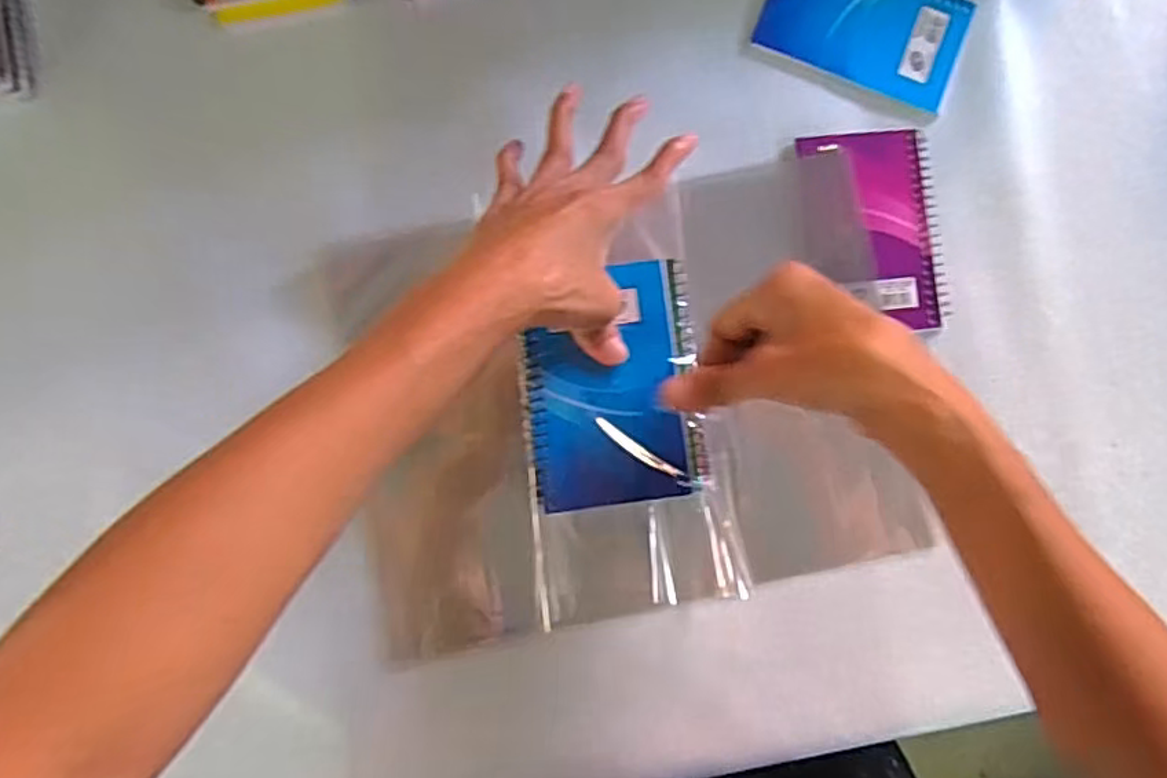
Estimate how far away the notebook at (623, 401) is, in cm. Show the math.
Edges: (609, 265), (637, 503)
Actual size ≈ 13.4 cm
Size in the image = √((637 − 609)² + (503 − 265)²) = 240 px
Focal length ≈ 810 px
Distance from the camera = focal length × actual size ÷ size in the image = 810 × 13.4 ÷ 240 = 45.2 cm
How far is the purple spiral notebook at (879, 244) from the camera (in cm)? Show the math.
Edges: (894, 129), (921, 333)
Actual size ≈ 13.2 cm
Size in the image = √((921 − 894)² + (333 − 129)²) = 206 px
Distance from the camera = focal length × actual size ÷ size in the image = 810 × 13.2 ÷ 206 = 51.9 cm
